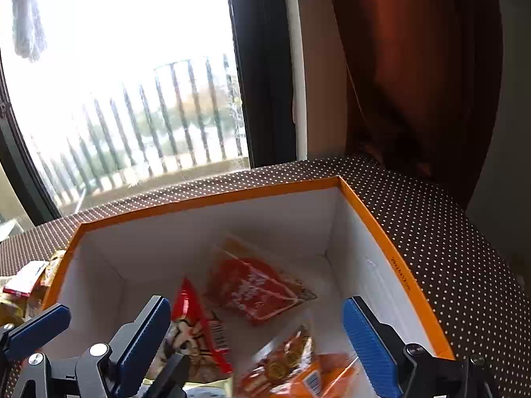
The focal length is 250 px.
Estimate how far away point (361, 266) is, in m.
0.21
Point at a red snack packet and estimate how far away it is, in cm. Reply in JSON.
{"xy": [196, 334], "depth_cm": 18.7}
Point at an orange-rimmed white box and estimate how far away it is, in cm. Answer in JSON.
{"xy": [123, 259], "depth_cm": 26.0}
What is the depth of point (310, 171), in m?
0.47
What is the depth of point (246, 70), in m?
0.49
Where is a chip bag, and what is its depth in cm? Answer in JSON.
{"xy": [249, 284], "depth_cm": 21.8}
